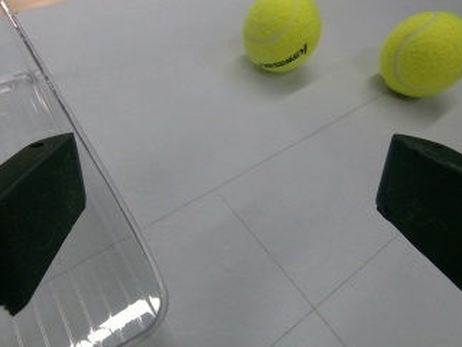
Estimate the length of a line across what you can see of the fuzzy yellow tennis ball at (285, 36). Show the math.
Actual size: about 6.2 cm
Opposite edges: (243, 36), (319, 36)
Size in pixels = 319 - 243 = 76 px
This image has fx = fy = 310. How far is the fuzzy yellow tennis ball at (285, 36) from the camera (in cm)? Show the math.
Depth = focal length * actual size / size in pixels = 310 * 6.2 / 76 = 25.3 cm
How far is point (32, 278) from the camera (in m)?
0.069
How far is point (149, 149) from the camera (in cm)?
22.4
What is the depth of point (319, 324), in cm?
16.3
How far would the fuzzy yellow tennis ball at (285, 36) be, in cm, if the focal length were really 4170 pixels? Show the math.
Depth = focal length * actual size / size in pixels = 4170 * 6.2 / 76 = 340.2 cm
